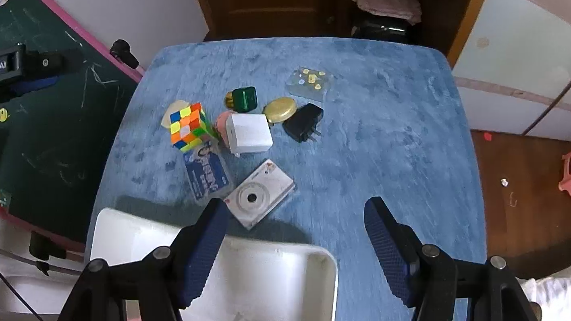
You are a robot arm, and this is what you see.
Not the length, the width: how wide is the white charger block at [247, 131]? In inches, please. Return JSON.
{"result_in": 2.4}
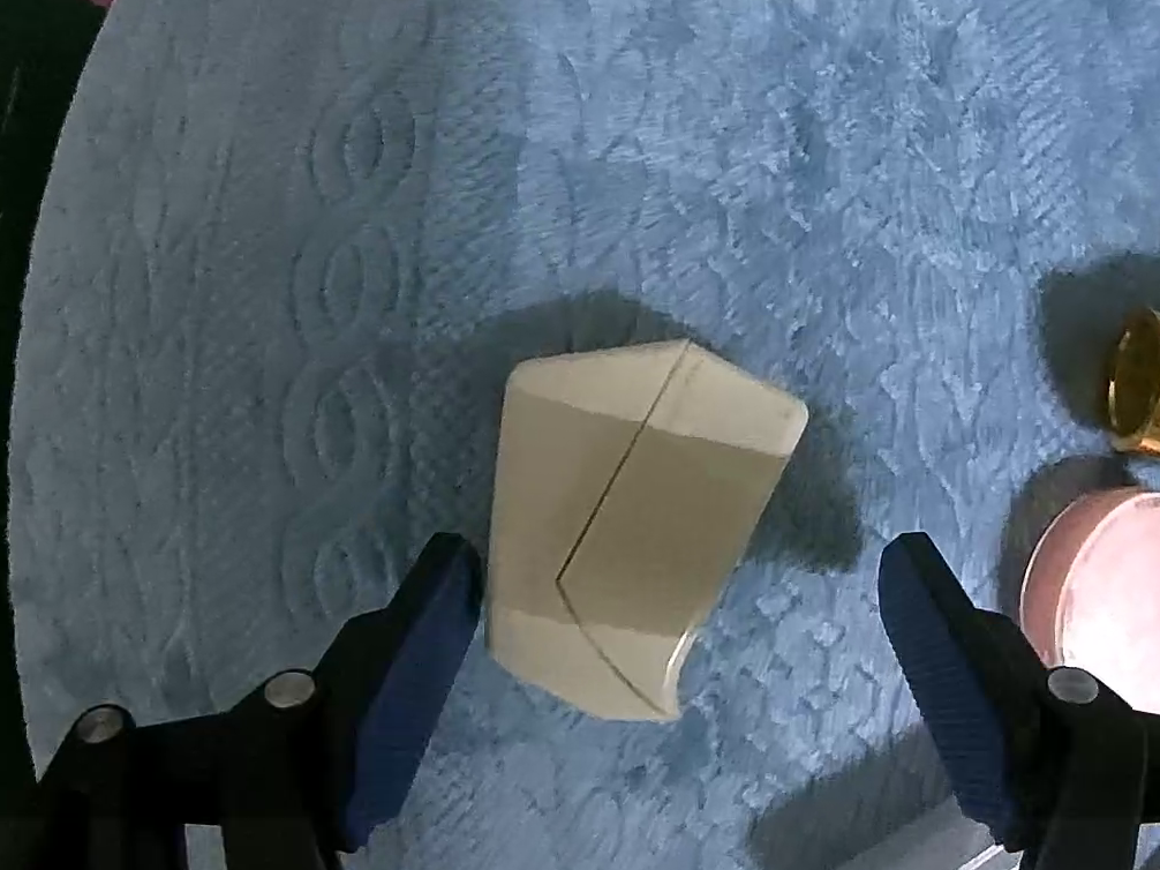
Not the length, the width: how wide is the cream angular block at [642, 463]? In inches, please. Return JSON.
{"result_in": 1.6}
